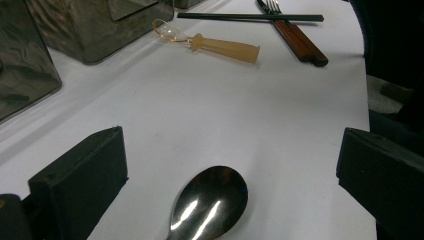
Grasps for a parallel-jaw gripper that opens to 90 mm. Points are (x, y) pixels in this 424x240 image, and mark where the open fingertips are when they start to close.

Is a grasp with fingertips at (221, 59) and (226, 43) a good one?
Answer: Yes

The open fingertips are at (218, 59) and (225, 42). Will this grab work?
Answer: Yes

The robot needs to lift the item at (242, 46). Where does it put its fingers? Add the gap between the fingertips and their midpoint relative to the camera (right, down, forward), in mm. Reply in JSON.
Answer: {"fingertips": [[213, 37], [215, 63]], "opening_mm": 59, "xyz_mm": [3, -85, 261]}

